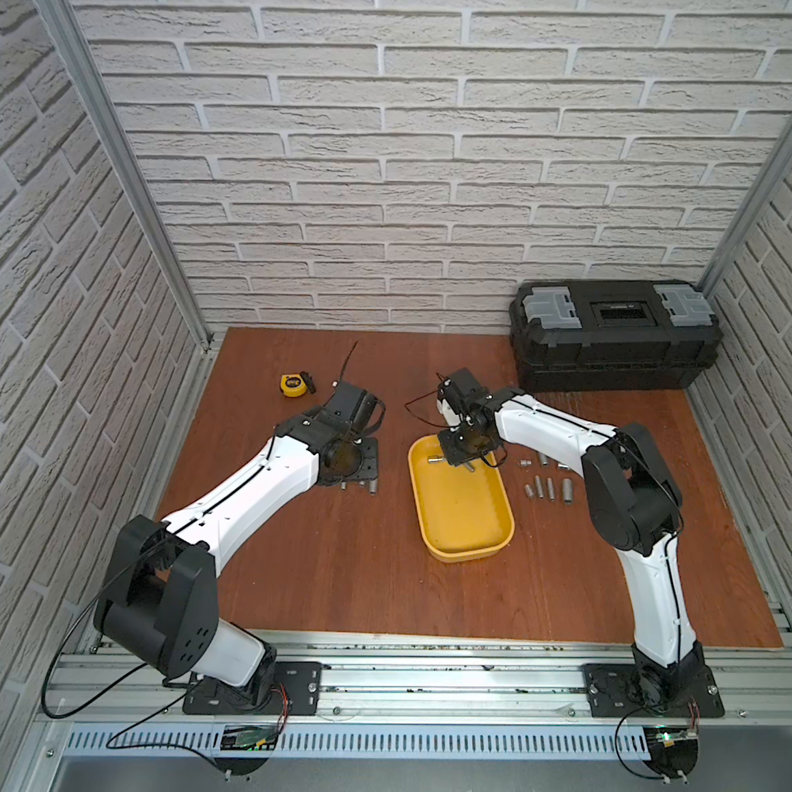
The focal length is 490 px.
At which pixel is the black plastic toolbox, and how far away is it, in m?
(566, 335), 1.007 m
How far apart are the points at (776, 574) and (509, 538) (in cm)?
53.2
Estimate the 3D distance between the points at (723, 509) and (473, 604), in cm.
52.8
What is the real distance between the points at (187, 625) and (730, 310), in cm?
114.7
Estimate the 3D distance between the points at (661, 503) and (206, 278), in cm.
102.9
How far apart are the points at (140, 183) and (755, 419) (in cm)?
127.8
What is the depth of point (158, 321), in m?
1.068
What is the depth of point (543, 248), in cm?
107.8
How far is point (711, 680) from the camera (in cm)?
76.4
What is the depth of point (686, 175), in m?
0.948
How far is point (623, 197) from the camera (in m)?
0.986
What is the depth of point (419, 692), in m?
0.768
